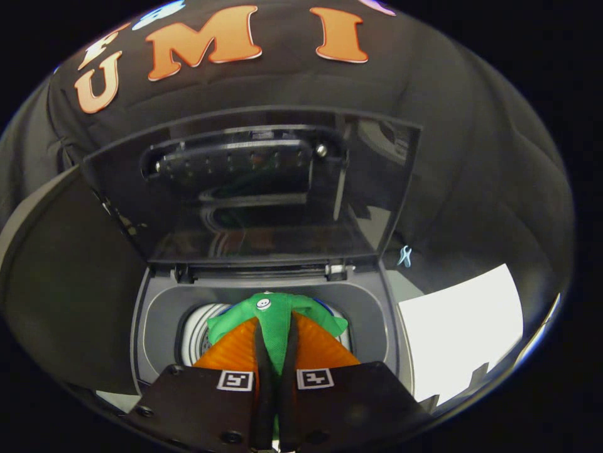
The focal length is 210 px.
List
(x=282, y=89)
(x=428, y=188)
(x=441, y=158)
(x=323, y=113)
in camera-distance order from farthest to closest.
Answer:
(x=428, y=188) > (x=441, y=158) > (x=282, y=89) > (x=323, y=113)

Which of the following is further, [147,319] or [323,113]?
[147,319]

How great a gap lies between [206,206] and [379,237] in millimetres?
246

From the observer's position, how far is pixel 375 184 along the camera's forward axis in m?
0.23

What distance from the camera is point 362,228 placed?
0.28m

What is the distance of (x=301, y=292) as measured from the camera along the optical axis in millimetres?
293

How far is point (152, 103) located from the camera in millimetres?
450

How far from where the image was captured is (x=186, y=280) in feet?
0.91

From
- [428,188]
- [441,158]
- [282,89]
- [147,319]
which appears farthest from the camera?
[428,188]

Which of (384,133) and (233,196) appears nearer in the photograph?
(384,133)

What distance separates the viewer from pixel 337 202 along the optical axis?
24.3 cm

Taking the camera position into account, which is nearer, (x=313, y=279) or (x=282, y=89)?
(x=313, y=279)

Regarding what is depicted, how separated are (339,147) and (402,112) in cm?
63.2

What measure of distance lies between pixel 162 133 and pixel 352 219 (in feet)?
0.83

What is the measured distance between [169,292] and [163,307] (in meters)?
0.03

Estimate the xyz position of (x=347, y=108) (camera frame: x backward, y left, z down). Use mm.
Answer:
(-573, -169, -451)

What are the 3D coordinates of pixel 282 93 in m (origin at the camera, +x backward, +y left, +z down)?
(-0.524, 0.041, -0.486)

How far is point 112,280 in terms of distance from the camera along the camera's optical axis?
227 millimetres

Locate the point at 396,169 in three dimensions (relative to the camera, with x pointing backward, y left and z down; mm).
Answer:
(-214, -112, -76)

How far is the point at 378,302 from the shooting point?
0.26 m

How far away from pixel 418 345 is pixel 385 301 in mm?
101

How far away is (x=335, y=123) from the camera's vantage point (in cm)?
17.2

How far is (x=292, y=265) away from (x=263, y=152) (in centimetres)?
20.0
